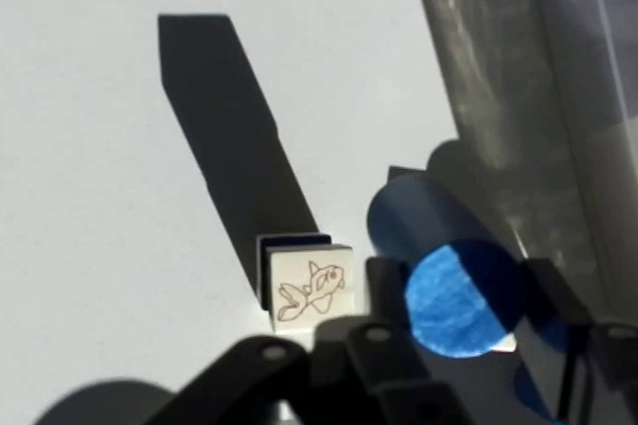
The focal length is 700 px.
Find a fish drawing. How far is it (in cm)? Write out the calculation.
Pixel: (327, 278)
Opposite edges: (278, 291), (336, 291)
Span in pixels = 336 - 278 = 58 px
Physical span ~ 2.1 cm
Distance = focal length * physical span / span in pixels = 700 * 2.1 / 58 = 25.3 cm
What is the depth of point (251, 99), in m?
0.304
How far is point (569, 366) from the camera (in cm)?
13.5
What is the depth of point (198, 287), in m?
0.304
